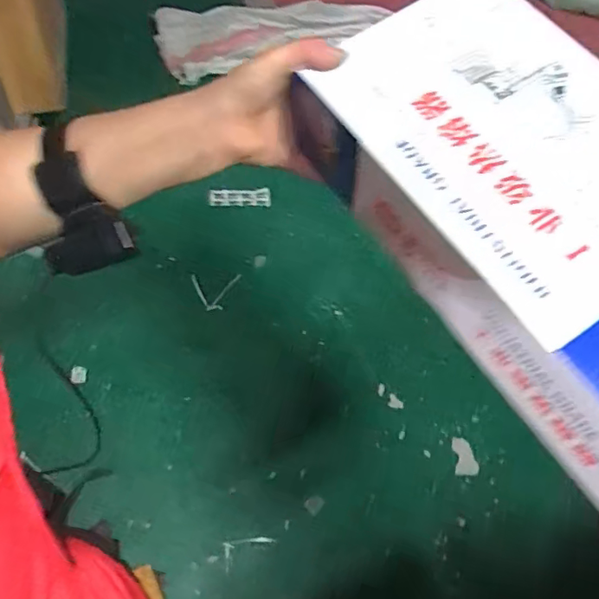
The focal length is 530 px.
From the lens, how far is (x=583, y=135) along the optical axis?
35.0 centimetres

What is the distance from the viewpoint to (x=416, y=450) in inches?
46.43

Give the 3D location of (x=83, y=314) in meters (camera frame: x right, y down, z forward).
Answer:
(-0.516, 0.036, 1.265)

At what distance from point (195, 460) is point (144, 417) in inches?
5.77

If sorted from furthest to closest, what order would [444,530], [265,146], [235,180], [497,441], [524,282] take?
[235,180] > [497,441] > [444,530] > [265,146] > [524,282]

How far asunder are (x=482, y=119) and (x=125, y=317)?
110.2 centimetres

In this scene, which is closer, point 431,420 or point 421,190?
point 421,190

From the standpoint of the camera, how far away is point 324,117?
0.372 m

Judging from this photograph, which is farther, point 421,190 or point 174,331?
point 174,331

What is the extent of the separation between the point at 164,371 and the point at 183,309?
179mm

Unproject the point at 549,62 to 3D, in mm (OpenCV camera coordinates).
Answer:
(173, -164, 367)

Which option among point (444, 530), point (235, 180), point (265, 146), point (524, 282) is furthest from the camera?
point (235, 180)

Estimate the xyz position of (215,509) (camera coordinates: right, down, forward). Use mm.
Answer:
(-169, 422, 1063)

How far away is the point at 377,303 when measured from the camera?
136.2 centimetres

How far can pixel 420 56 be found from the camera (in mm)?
373

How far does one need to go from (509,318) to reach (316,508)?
88.7 cm

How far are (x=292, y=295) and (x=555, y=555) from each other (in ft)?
2.718

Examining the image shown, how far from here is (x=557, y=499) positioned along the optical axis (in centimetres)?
118.1

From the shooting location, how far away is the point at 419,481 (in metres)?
1.136

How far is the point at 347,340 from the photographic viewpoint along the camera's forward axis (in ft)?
4.358

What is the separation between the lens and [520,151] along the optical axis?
34.2 centimetres

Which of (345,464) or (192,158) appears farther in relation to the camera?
(345,464)

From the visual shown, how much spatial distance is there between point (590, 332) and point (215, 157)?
10.79 inches
